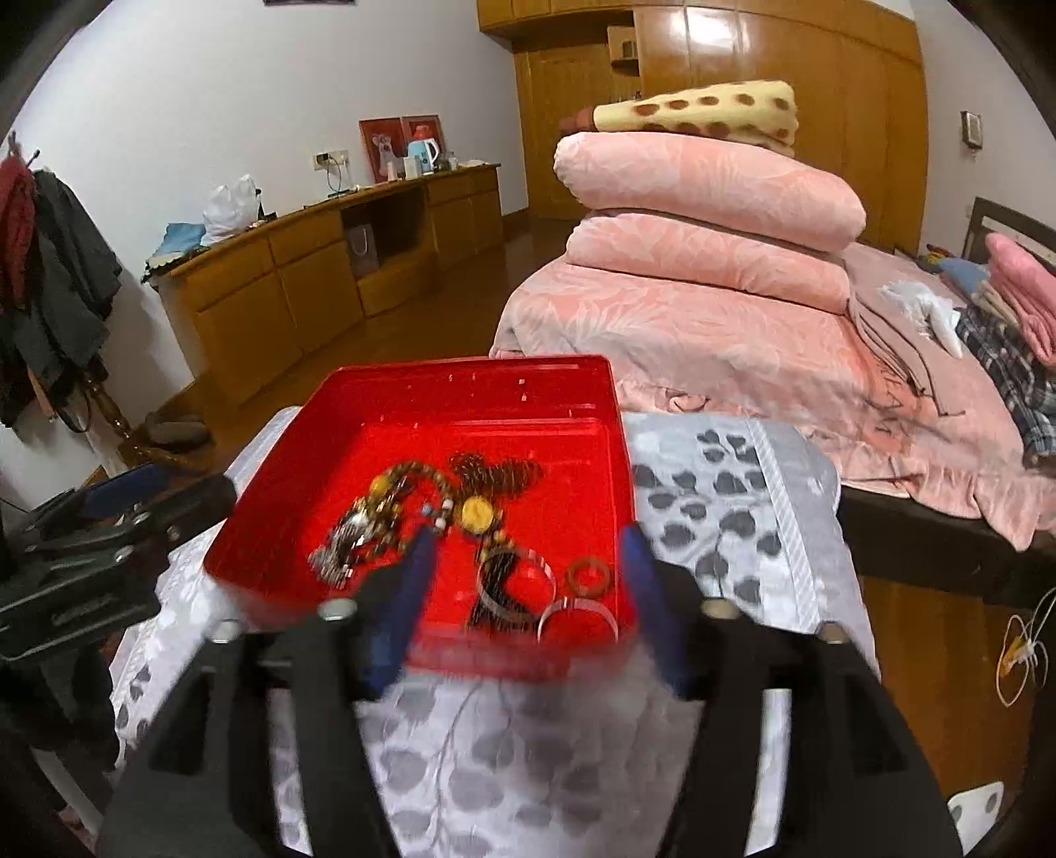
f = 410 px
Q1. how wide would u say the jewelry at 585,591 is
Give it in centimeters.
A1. 3cm

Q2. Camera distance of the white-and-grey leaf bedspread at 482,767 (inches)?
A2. 6in

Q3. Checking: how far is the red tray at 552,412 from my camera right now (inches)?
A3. 14in

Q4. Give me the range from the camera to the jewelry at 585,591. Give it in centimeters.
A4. 23cm

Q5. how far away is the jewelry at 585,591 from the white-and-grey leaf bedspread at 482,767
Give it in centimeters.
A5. 12cm

